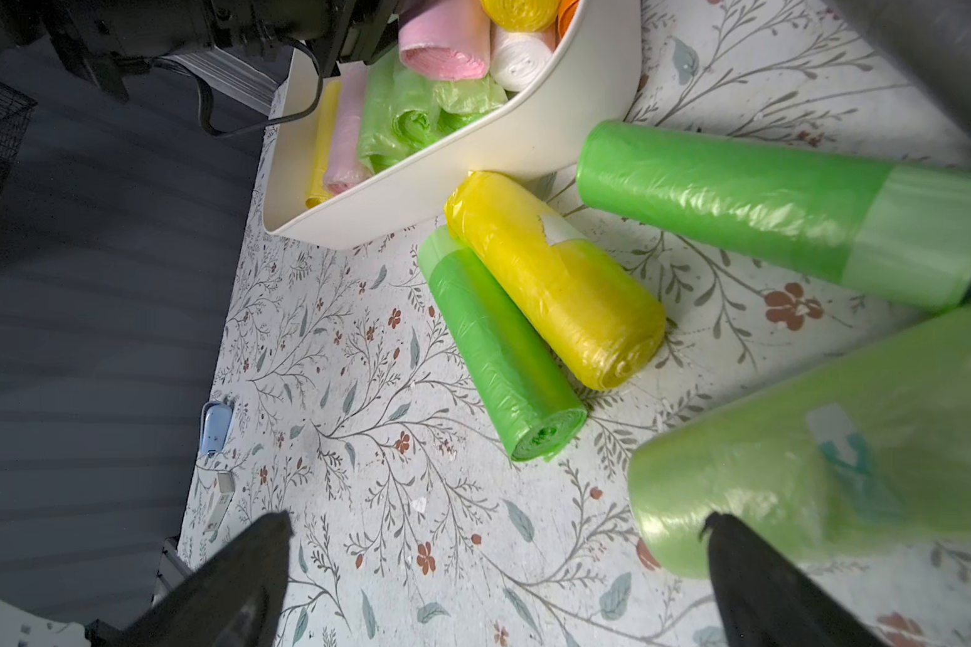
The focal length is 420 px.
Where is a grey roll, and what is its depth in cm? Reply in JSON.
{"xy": [961, 27], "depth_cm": 13.1}
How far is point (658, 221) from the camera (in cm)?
19.3
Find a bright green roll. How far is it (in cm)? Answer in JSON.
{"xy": [498, 352], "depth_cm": 22.0}
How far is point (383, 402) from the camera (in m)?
0.35
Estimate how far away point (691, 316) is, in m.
0.20
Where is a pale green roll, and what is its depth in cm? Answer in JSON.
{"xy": [896, 450], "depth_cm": 11.0}
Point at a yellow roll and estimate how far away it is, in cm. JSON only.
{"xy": [556, 280], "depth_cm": 19.8}
